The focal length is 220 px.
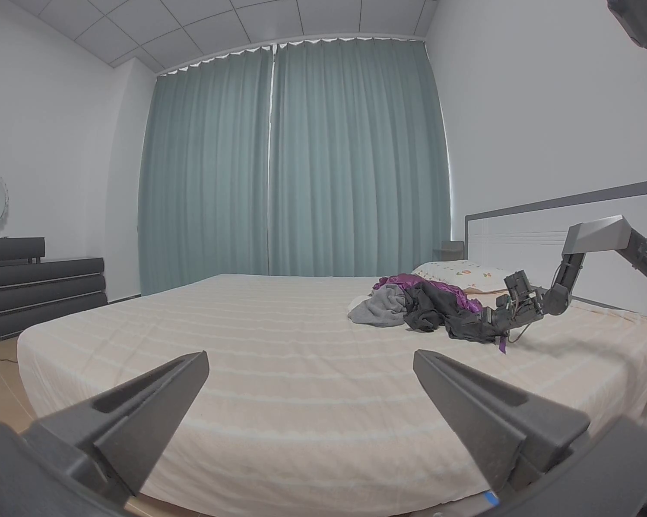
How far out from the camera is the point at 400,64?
1.784m

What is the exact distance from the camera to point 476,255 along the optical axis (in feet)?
4.743

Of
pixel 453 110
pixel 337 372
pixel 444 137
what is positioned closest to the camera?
pixel 337 372

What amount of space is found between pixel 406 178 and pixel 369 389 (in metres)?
1.927

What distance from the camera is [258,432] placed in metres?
0.275

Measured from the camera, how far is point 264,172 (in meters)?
1.966

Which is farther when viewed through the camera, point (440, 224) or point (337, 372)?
point (440, 224)

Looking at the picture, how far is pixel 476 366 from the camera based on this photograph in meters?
0.408

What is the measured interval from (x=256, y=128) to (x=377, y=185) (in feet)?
4.266

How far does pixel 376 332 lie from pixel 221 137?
2299 millimetres

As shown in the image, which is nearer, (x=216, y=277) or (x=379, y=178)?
(x=216, y=277)

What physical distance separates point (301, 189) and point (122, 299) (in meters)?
2.291

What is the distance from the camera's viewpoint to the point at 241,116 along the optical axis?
1930 mm

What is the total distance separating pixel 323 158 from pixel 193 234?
149.9 cm

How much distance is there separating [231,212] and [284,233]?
0.577 m

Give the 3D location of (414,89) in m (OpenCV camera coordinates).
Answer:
(0.939, -1.678, 1.805)

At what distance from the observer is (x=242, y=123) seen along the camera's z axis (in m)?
1.936

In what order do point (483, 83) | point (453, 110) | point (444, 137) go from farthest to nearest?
1. point (444, 137)
2. point (453, 110)
3. point (483, 83)

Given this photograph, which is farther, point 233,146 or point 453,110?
point 233,146

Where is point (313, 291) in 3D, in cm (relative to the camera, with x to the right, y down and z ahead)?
(-5.1, 17.5, 118.1)

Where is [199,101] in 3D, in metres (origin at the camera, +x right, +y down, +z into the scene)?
(-1.371, -1.753, 1.939)

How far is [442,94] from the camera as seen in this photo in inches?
67.55

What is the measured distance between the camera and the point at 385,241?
196.2cm
